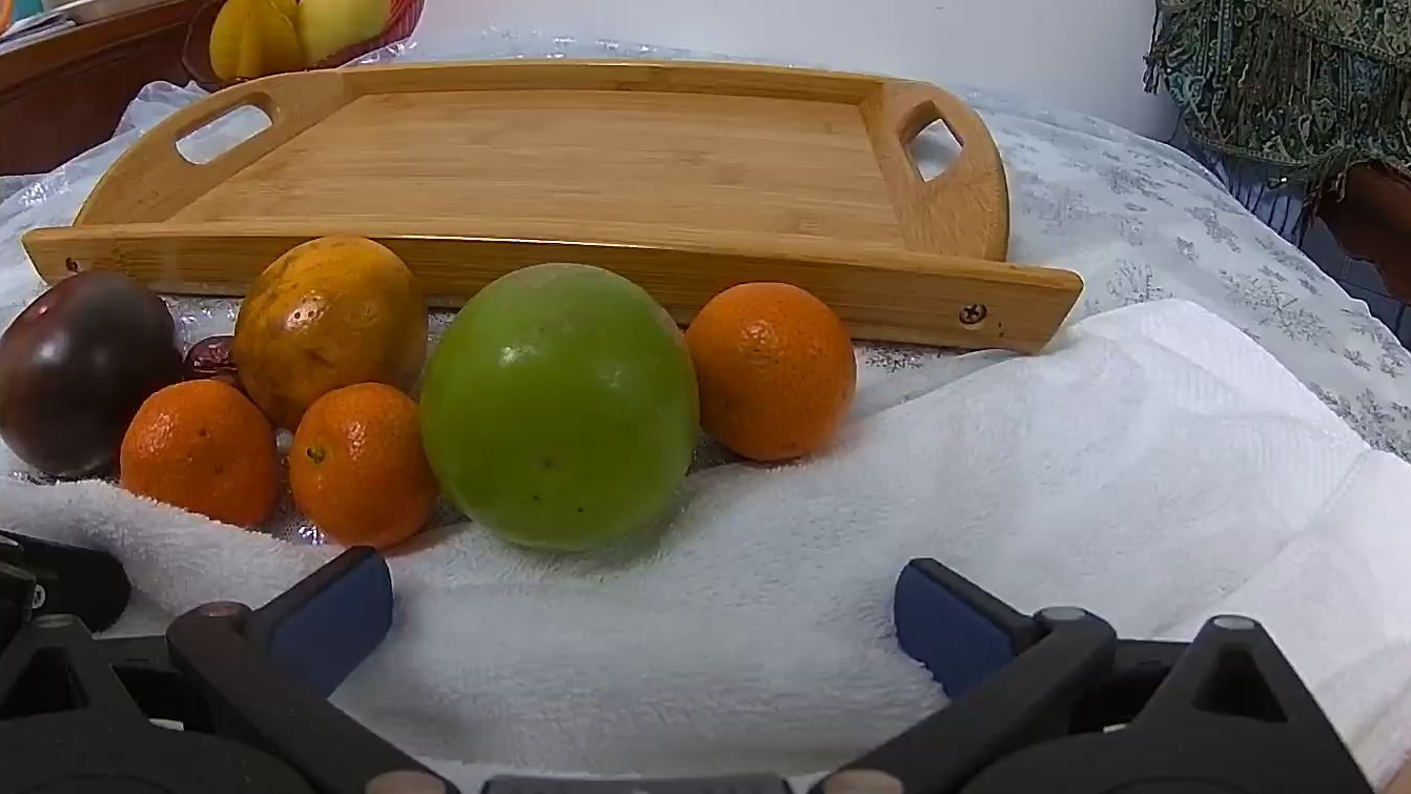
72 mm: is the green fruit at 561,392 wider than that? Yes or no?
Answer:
no
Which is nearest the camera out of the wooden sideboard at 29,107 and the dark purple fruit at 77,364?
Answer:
the dark purple fruit
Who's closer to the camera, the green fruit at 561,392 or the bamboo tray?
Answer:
the green fruit
